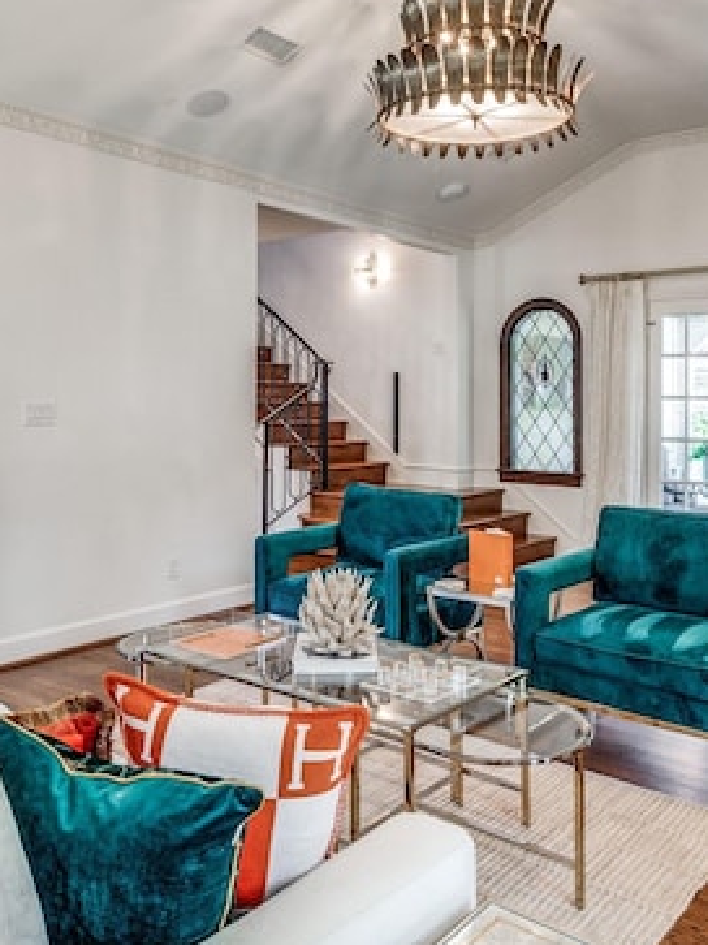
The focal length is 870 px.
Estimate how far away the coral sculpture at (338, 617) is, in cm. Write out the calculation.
Opposite edges: (338, 565), (338, 658)
True size ~ 30.6 cm
Apparent size = 658 - 565 = 93 px
Depth = focal length * true size / apparent size = 870 * 30.6 / 93 = 286.3 cm
